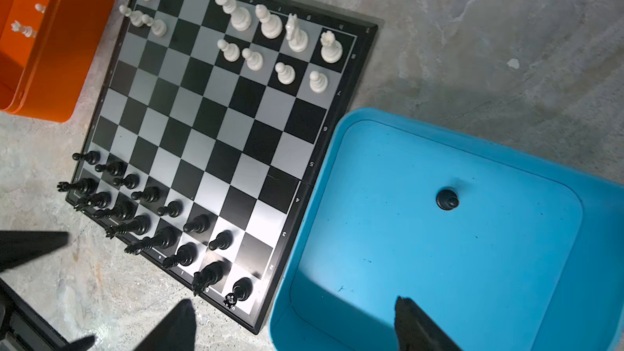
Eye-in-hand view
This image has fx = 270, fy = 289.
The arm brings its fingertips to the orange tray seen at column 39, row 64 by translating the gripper 28 cm left, 4 cm up and 25 cm forward.
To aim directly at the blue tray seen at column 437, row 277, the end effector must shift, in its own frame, down.
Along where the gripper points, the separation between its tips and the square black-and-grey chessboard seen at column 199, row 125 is 20 cm.
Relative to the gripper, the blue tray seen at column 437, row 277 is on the right.
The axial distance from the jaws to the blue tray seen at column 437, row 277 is 9 cm.
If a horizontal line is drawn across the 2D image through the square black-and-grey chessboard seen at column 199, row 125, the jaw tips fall below it.
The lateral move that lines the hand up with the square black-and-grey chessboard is 9 cm left.
